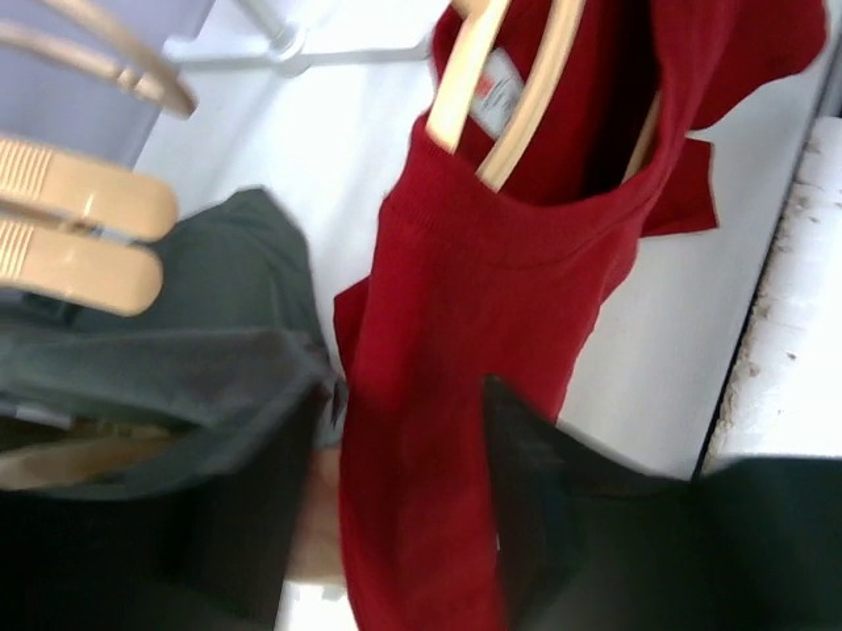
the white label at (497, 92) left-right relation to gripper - right
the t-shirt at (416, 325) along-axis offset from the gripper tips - 0.8 cm
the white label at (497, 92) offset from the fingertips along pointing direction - 6.9 cm
